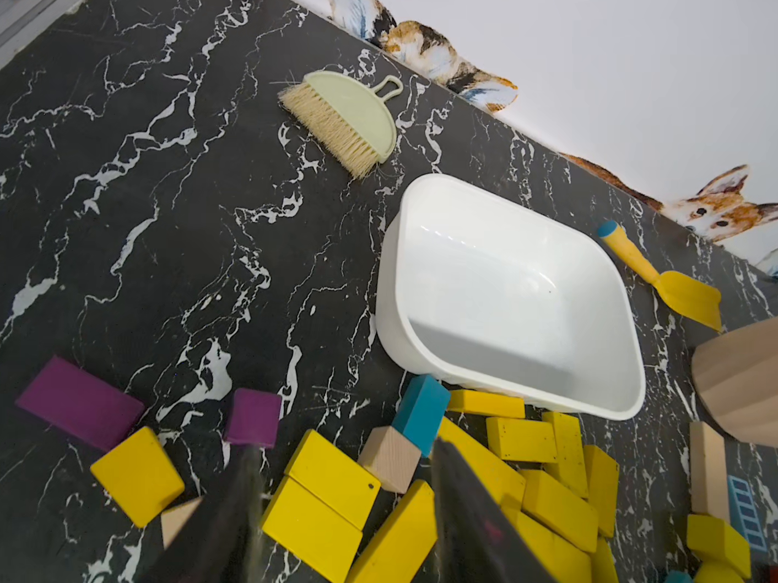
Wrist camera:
In standard pixel coordinates, does the yellow wooden block at x=303, y=524 have a larger x-coordinate than the teal block at x=424, y=402? no
If the image were flipped so that up becomes down, which side of the teal block at x=424, y=402 would the yellow wooden block at x=303, y=524 be on, left or right? left
If pixels are streamed from the bottom row upward, does the yellow wooden block at x=303, y=524 arrive after the teal block at x=424, y=402? no
